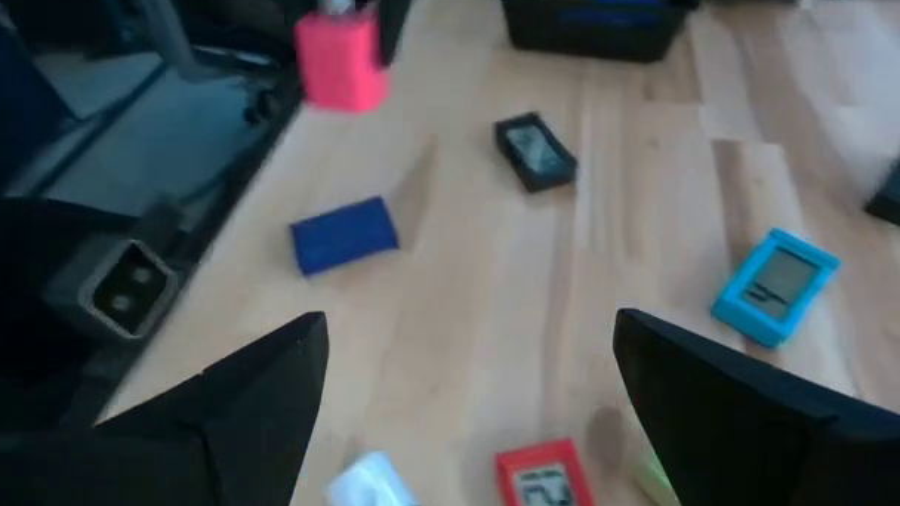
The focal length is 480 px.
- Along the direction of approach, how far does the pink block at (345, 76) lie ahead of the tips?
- About 13.0 cm.
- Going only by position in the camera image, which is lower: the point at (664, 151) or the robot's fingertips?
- The robot's fingertips.
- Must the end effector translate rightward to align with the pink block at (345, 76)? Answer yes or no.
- no
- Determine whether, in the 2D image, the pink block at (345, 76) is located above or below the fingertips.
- Above.
